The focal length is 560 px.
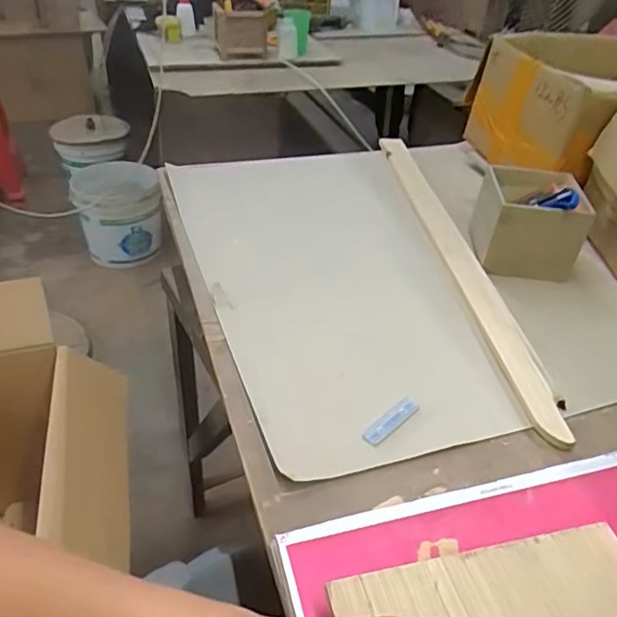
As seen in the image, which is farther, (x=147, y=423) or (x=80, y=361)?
(x=147, y=423)

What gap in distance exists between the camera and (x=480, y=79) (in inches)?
40.78

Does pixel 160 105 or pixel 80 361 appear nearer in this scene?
pixel 80 361

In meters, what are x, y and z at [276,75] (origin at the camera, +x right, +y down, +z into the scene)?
(-0.091, -0.667, 1.593)

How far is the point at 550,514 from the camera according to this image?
0.502 meters

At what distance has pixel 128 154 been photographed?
2060 millimetres

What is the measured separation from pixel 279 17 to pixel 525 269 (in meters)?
1.178

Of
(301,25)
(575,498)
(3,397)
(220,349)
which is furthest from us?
(301,25)

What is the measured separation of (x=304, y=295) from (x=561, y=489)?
362mm

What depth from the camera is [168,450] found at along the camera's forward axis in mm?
1387

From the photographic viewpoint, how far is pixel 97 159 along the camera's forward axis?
1960 millimetres

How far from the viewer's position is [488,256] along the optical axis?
2.651 feet

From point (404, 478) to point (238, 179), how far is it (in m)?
0.691

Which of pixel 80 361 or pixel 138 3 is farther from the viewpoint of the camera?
pixel 138 3

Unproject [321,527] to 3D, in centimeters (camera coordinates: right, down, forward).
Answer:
(1.1, 18.8, 47.7)

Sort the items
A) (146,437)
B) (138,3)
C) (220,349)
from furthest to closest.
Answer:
(138,3), (146,437), (220,349)

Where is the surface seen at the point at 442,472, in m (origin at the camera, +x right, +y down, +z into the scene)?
(0.131, 0.160, 0.544)

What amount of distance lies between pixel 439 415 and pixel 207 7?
5.073ft

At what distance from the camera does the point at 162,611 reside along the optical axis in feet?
0.988

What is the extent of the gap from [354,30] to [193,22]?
58.5 centimetres

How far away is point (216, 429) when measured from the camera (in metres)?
0.798

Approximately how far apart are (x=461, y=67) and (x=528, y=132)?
2.581 ft

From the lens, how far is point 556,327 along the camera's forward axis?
0.796 meters
